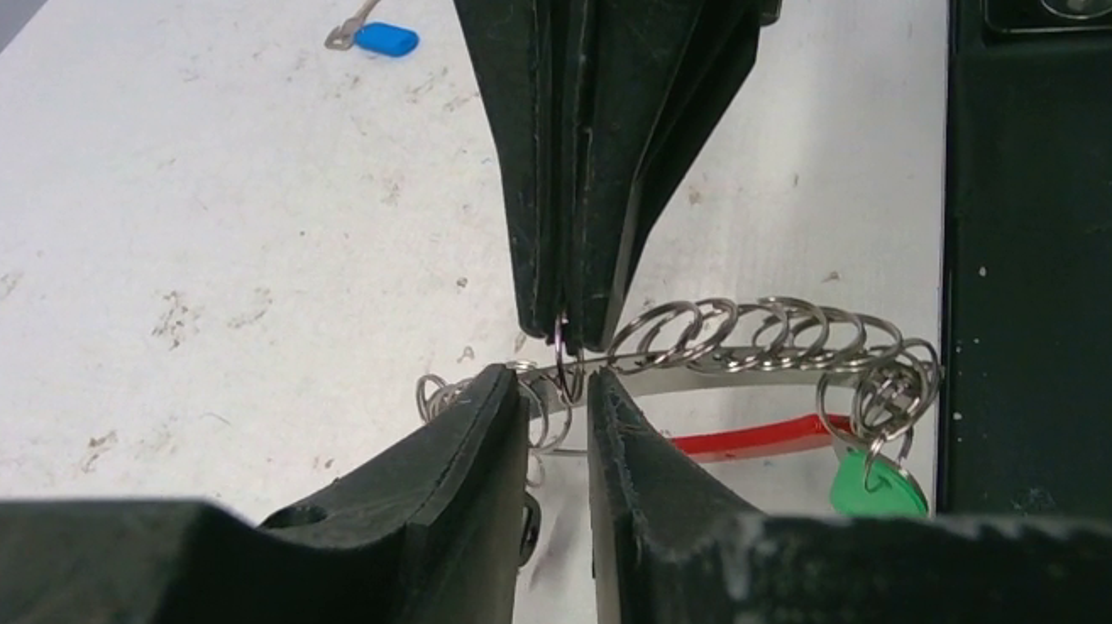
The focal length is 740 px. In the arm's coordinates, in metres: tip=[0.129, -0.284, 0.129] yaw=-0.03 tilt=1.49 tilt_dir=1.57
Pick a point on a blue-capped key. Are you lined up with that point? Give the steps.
Blue-capped key: pixel (388, 41)
Spot straight below the gripper: (658, 541)
Gap right in the picture ≈ -0.148 m
Gap up in the picture ≈ 0.304 m
Picture right, in the arm's axes = (cos(yaw), sin(yaw)) = (cos(-0.03), sin(-0.03)) = (1.000, -0.030)
Picture up, in the arm's axes = (-sin(yaw), cos(yaw)) = (0.030, 1.000)
Move = gap right × picture right + gap up × picture up = -0.148 × (1.000, -0.030) + 0.304 × (0.030, 1.000) = (-0.139, 0.308) m
Target = tip + move = (0.129, -0.284) + (-0.139, 0.308) = (-0.010, 0.024) m
Distance to move = √((-0.139)² + 0.308²) = 0.338 m
Lined up (within 0.02 m)? 0.338 ≥ 0.02, so no
